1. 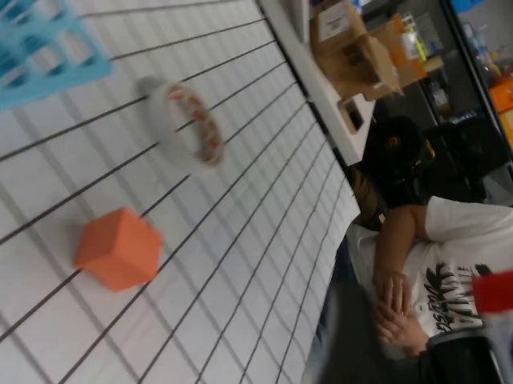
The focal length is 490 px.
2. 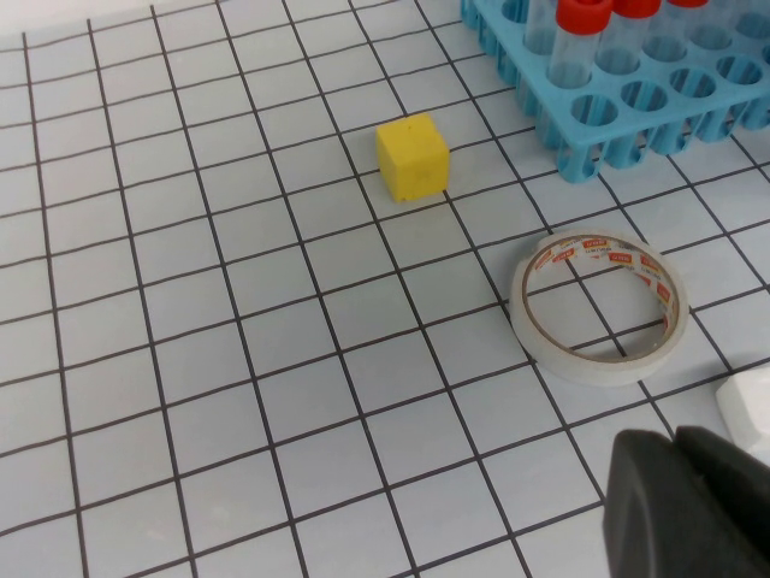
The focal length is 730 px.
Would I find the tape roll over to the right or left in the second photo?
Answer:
right
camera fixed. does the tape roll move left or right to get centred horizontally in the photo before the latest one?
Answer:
right
